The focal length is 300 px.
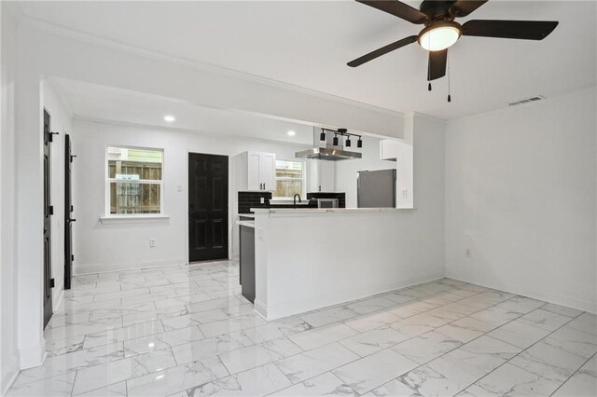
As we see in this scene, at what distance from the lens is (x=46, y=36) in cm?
224

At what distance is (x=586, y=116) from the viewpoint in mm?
3373

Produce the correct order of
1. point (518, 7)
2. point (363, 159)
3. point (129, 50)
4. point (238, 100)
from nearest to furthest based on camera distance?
1. point (518, 7)
2. point (129, 50)
3. point (238, 100)
4. point (363, 159)

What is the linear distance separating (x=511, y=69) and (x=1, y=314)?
4.54m

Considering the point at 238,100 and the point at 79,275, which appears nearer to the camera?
the point at 238,100

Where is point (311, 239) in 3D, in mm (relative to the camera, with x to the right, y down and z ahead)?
(142, 468, 3359)

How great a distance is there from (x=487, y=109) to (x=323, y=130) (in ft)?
7.46

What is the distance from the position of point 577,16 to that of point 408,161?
8.07ft

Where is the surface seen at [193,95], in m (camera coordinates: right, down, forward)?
(-0.98, -0.96, 2.79)

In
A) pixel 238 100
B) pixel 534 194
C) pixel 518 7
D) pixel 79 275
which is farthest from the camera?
pixel 79 275

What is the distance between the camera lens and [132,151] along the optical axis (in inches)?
210

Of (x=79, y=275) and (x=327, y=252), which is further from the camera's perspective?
(x=79, y=275)

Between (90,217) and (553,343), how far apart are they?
20.0ft

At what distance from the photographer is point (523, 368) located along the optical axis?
2189 mm

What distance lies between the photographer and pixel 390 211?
13.3 feet

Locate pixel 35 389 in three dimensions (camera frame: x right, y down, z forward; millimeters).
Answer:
(-1682, 1222, 1909)

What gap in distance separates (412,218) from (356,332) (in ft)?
7.09

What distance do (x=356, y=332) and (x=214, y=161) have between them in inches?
172

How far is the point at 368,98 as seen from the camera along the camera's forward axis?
3.70 meters

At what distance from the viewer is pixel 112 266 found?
4.97 meters

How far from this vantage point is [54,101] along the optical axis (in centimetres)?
342

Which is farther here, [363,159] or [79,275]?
[363,159]

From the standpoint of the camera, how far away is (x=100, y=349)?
2.42 m
